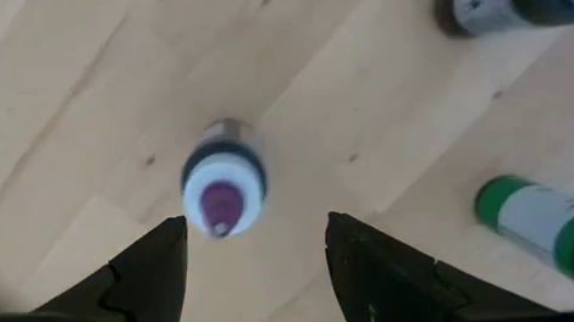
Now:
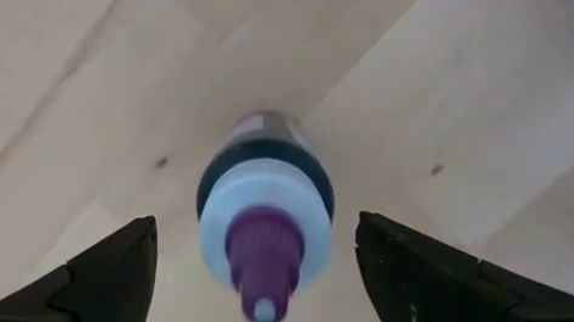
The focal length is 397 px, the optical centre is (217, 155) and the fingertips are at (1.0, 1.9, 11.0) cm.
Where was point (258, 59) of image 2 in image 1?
[219, 81]
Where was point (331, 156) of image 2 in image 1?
[275, 150]
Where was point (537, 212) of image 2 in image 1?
[425, 185]
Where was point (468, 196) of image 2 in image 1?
[376, 176]
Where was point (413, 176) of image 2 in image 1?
[336, 163]
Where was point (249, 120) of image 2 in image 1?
[214, 126]
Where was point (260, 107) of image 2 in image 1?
[223, 116]
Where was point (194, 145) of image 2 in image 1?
[173, 146]
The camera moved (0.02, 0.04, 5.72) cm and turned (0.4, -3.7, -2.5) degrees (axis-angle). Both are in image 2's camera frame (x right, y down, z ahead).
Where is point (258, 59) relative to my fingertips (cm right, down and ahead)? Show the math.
In image 1: (219, 81)
Lens distortion: small
Corrected for the turn = (219, 81) rotated by (-0.4, 3.7, 2.5) degrees = (248, 84)
Shift in y = 84 - 59 = 25 px
Pixels from centre = 84 - 155 = -71 px
Depth = (focal length * move down - pixels from centre * move ahead) / shift = (397 * 0.04 - (-71) * 5.72) / 25 = (15.88 - (-406.12)) / 25 = 422 / 25 = 16.9 cm
Right of the camera = (x - centre x) * depth / focal length = (258 - 217) * 16.9 / 397 = 1.7 cm
Down from the camera = (y - centre y) * depth / focal length = (59 - 155) * 16.9 / 397 = -4.1 cm
From the fingertips = (right, down, depth) - fingertips = (1.7, -4.1, 16.9) - (1.0, 1.9, 11.0) = (0.7, -6.0, 5.9) cm
Would closing now pinch that exact spot? no
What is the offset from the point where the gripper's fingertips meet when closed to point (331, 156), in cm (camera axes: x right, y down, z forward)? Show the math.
In image 1: (275, 150)
Lens distortion: small
Corrected for the turn = (275, 150) rotated by (-0.4, 3.7, 2.5) degrees = (302, 156)
Shift in x = 302 - 331 = -29 px
Pixels from centre = 302 - 217 = 85 px
Depth = (focal length * move right - pixels from centre * move ahead) / shift = (397 * 0.02 - 85 * 5.72) / (-29) = (7.94 - 486.2) / (-29) = -478.26 / (-29) = 16.5 cm
Right of the camera = (x - centre x) * depth / focal length = (331 - 217) * 16.5 / 397 = 4.7 cm
Down from the camera = (y - centre y) * depth / focal length = (156 - 155) * 16.5 / 397 = 0.0 cm
From the fingertips = (right, down, depth) - fingertips = (4.7, 0.0, 16.5) - (1.0, 1.9, 11.0) = (3.7, -1.9, 5.5) cm
Would closing now pinch that exact spot? no
